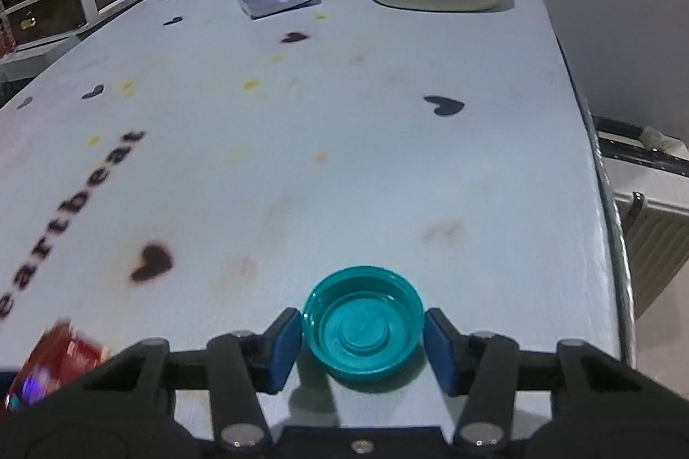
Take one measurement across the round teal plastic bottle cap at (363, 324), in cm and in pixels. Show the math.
Real size ≈ 4.5 cm
Edge pixels: (363, 265), (363, 384)
Apparent size = 384 − 265 = 119 px
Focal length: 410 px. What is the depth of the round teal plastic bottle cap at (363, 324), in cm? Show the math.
Depth = focal length × real size ÷ apparent size = 410 × 4.5 ÷ 119 = 15.5 cm
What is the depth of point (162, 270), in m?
0.20
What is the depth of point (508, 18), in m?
0.42
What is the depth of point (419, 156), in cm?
25.3
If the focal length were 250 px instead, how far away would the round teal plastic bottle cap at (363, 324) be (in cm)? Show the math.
Depth = focal length × real size ÷ apparent size = 250 × 4.5 ÷ 119 = 9.5 cm
